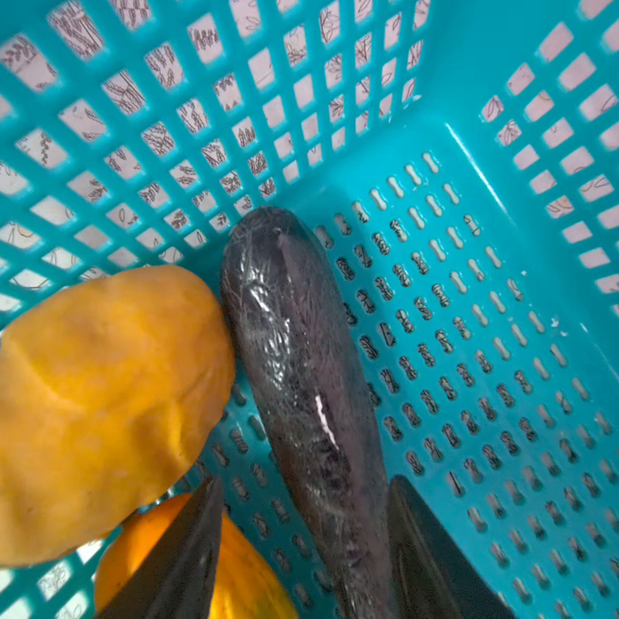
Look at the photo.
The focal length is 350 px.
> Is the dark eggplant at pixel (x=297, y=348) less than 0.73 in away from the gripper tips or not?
No.
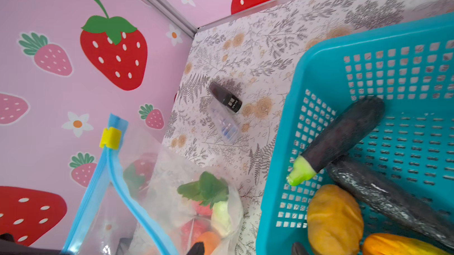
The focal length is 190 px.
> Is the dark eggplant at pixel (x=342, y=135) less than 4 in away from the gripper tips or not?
No.
